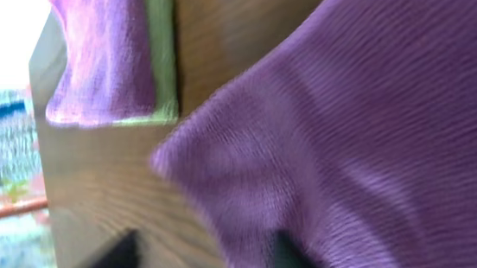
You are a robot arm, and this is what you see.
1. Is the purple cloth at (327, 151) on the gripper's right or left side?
right
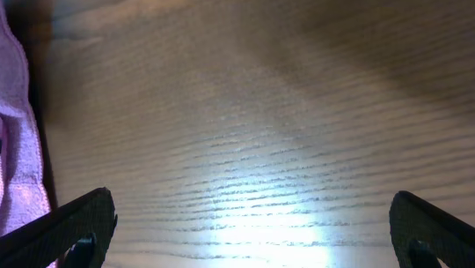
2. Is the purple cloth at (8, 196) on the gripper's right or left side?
left
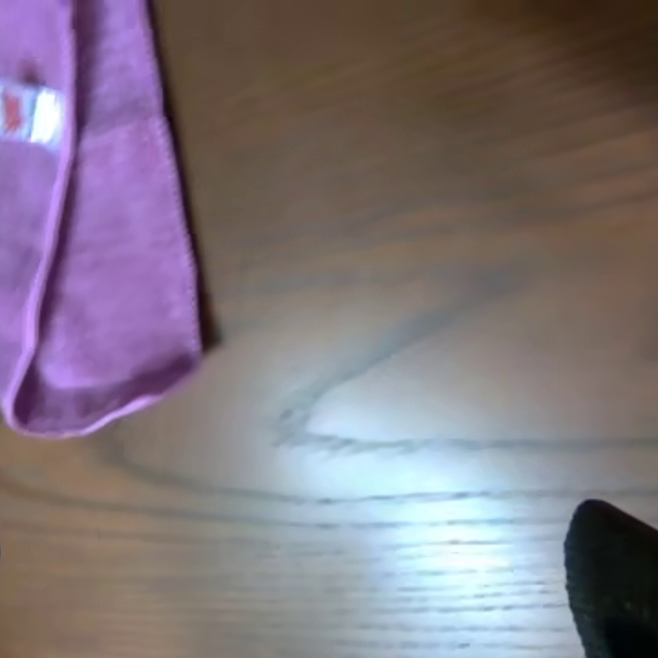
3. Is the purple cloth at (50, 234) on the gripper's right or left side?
left
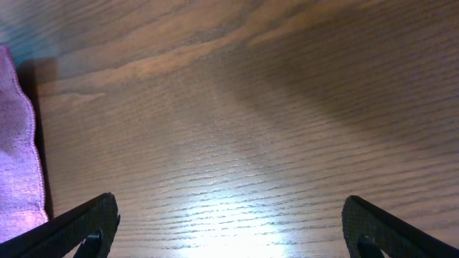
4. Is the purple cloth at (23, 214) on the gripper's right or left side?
left
